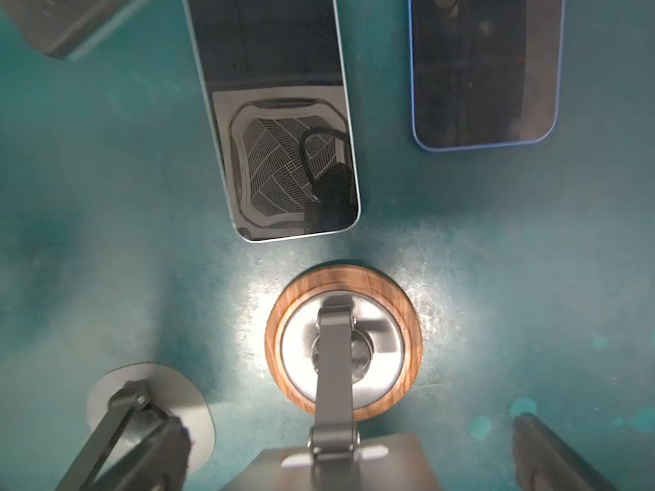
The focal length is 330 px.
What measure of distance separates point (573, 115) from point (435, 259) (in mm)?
96

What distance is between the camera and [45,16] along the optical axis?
0.565 feet

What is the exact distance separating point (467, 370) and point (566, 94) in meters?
0.150

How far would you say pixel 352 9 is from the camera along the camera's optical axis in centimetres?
16.3

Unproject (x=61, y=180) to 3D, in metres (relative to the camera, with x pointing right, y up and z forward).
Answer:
(-0.149, 0.034, 0.198)

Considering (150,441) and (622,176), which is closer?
(150,441)

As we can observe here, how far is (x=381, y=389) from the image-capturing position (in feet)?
0.626

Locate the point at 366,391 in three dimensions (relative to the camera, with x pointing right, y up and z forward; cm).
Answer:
(2.3, -7.9, 19.2)

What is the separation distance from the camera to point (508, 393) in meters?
0.198

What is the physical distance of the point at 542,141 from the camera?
0.542ft

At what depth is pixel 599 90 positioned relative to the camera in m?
0.157

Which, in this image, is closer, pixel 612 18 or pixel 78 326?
pixel 612 18

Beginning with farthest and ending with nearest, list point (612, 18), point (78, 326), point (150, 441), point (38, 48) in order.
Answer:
point (78, 326)
point (38, 48)
point (612, 18)
point (150, 441)

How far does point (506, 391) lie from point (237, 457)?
17.8 centimetres

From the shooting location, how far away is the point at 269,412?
217mm

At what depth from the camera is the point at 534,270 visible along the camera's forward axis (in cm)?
18.0

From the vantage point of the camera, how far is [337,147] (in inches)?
6.85

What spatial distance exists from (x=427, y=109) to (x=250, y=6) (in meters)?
0.098

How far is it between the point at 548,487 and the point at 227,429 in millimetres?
197

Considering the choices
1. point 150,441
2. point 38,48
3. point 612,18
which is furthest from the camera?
point 38,48

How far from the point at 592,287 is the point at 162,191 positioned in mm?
246

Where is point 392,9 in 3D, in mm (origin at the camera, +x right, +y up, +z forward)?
(32, 108, 161)

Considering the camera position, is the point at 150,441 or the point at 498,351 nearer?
the point at 150,441
